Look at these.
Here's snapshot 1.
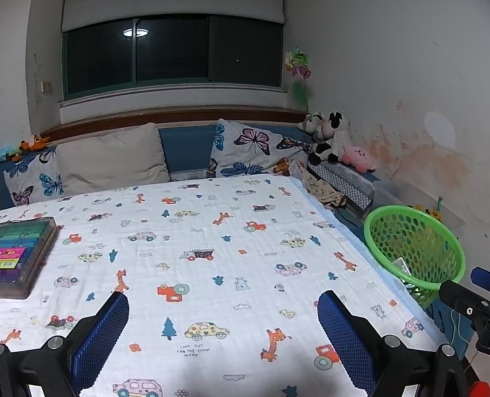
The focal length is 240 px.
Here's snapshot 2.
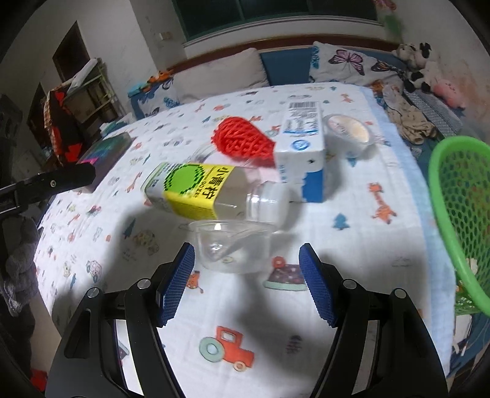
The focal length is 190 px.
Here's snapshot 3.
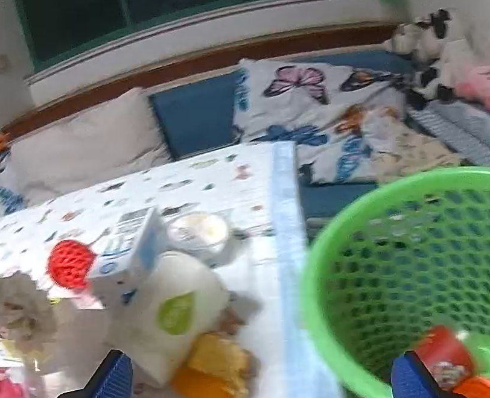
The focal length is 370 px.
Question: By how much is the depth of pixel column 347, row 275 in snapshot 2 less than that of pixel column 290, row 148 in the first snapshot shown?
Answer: 50.1 inches

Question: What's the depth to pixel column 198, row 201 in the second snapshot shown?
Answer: 6.3 inches

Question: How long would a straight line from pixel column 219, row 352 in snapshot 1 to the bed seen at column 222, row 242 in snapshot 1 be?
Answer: 8.2 inches

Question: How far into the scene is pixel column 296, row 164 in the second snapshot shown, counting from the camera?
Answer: 5.8 inches

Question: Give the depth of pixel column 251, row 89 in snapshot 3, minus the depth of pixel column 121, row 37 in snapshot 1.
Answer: -10.8 inches

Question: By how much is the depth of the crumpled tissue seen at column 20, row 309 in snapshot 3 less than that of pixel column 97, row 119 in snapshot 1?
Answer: 47.4 inches

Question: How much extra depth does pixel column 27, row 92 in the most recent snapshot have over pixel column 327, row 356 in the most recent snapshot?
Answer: 67.0 inches

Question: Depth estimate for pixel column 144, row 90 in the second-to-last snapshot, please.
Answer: 48.2 inches

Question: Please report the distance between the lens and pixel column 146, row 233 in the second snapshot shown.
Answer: 8.3 inches

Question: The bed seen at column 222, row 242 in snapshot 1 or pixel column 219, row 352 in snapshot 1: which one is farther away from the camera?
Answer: The bed seen at column 222, row 242 in snapshot 1

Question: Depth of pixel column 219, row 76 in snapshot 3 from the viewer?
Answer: 53.3 inches

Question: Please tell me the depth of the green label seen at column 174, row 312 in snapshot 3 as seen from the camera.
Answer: 9.3 inches

